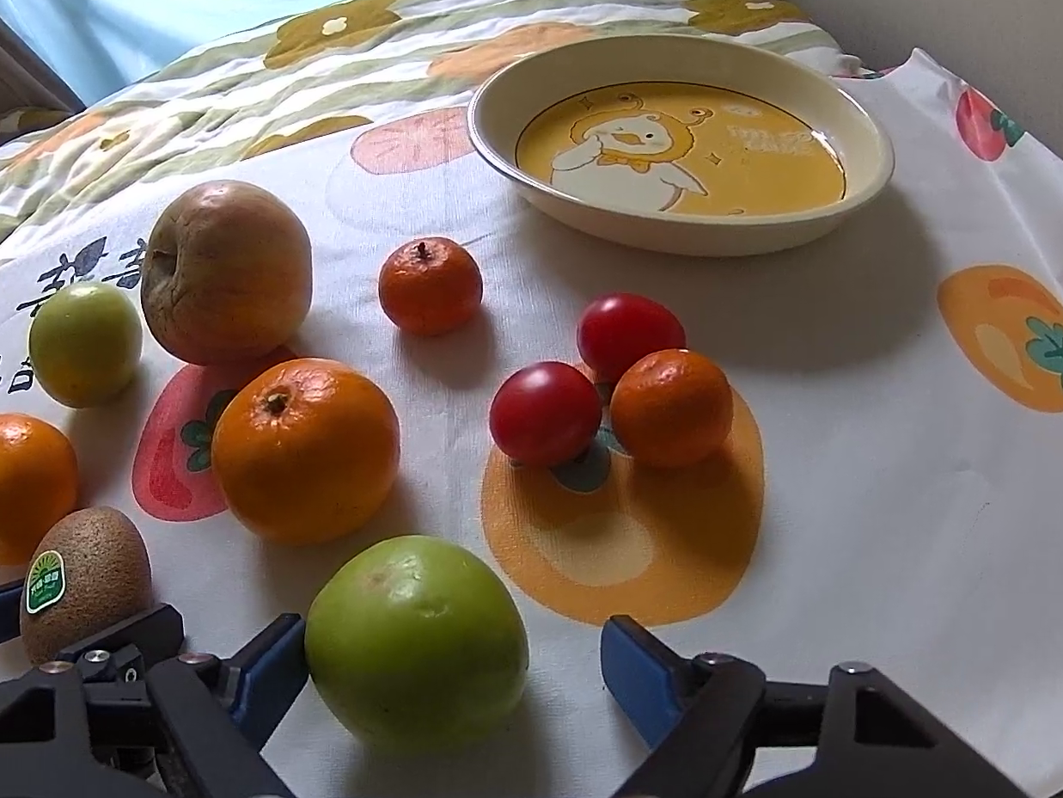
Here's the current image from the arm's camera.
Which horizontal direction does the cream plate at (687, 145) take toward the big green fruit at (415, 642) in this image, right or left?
left
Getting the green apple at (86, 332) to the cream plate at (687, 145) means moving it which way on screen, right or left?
right
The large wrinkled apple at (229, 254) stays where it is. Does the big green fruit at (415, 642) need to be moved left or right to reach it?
left
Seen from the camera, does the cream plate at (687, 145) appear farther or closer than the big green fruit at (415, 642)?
farther
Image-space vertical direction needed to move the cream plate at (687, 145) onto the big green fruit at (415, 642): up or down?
down
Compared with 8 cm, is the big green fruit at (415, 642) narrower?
yes
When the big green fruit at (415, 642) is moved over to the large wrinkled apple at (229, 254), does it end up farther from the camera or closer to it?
farther
